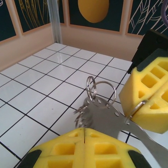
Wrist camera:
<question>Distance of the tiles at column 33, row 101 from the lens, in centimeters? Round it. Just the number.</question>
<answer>48</answer>
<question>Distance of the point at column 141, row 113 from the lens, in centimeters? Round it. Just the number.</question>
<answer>10</answer>
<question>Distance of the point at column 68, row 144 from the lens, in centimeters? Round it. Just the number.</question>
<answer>7</answer>
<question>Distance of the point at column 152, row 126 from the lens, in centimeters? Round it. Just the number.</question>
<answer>11</answer>
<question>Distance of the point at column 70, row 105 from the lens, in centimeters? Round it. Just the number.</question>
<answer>46</answer>
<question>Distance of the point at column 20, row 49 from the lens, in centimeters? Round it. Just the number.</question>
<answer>73</answer>
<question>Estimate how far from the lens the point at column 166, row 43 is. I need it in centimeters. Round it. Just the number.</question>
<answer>14</answer>
